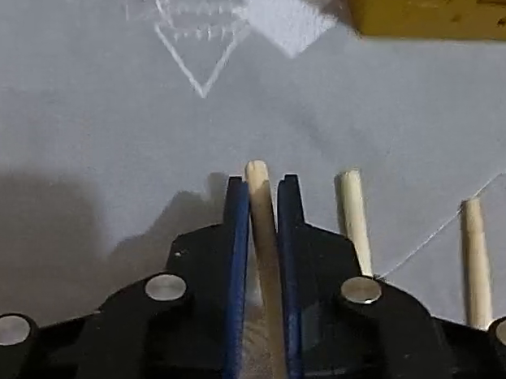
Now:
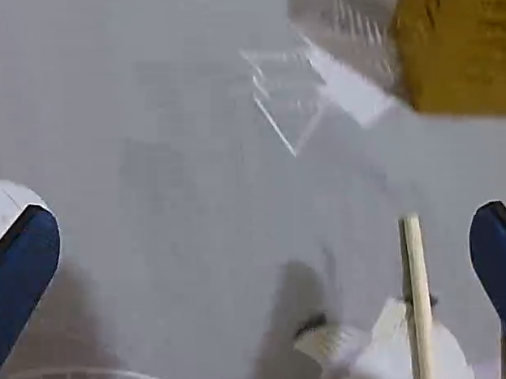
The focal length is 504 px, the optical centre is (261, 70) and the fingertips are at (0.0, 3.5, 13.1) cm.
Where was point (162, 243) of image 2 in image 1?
[41, 217]
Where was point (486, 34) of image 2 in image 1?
out of view
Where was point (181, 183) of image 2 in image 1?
[65, 140]
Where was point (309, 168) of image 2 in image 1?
[220, 113]
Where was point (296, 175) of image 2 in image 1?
[204, 122]
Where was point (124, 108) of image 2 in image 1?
[7, 50]
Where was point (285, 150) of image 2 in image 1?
[191, 91]
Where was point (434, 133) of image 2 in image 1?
[381, 64]
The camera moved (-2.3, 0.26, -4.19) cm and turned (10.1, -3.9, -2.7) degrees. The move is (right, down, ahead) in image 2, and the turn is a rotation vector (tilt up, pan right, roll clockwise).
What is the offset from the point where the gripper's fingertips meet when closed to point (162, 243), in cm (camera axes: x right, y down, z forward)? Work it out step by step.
In image 1: (41, 217)
Lens distortion: too large to triangulate
Depth ~ 17.2 cm
Right of the camera ~ -3.6 cm
Down from the camera ~ 6.3 cm
Offset = (right, down, depth) - fingertips = (-3.6, 6.3, 17.2) - (0.0, 3.5, 13.1) = (-3.6, 2.8, 4.1) cm
Between the fingers? no
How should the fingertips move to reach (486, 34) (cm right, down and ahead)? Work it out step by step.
In image 1: out of view, so can't triangulate
Depth ~ 20.3 cm
Right of the camera ~ 9.8 cm
Down from the camera ~ -1.5 cm
Offset = (right, down, depth) - fingertips = (9.8, -1.5, 20.3) - (0.0, 3.5, 13.1) = (9.8, -5.0, 7.2) cm
Between the fingers? no
